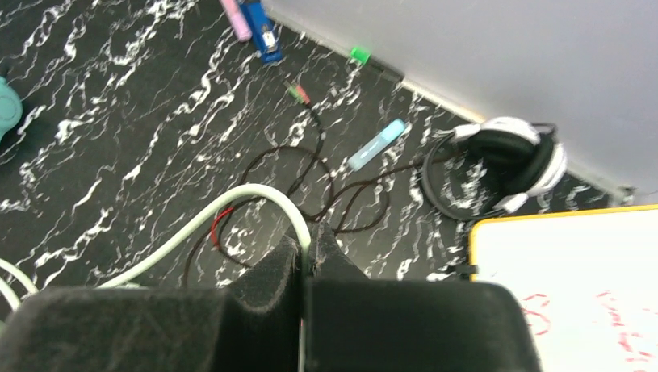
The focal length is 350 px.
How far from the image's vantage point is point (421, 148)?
1.948 ft

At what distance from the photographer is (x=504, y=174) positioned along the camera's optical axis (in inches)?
22.63

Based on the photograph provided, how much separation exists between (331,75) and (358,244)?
0.296 metres

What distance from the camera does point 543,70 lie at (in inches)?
19.82

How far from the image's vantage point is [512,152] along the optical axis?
533mm

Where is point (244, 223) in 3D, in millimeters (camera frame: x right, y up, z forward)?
(-126, -57, 521)

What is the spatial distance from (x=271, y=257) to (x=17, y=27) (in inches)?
28.54

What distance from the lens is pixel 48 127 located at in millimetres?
523

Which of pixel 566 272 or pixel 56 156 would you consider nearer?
pixel 566 272

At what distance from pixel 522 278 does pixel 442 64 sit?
0.352 metres

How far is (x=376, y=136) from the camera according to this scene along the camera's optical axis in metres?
0.585

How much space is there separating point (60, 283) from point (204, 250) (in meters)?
0.191

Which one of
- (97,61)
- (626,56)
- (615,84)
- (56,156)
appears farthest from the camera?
(97,61)

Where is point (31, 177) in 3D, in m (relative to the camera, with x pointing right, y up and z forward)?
(-0.430, 0.013, 0.500)

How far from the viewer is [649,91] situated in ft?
1.502

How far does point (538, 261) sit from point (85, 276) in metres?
0.614

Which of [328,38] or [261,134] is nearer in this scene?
[261,134]

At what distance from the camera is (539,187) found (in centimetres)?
52.0

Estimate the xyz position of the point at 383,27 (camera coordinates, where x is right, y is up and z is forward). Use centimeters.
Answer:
(8.8, 25.8, 56.7)

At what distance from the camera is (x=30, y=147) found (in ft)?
1.678

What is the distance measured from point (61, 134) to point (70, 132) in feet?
0.041

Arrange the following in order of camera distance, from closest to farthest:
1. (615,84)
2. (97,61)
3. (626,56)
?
(626,56) → (615,84) → (97,61)

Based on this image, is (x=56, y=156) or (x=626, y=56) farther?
(x=56, y=156)
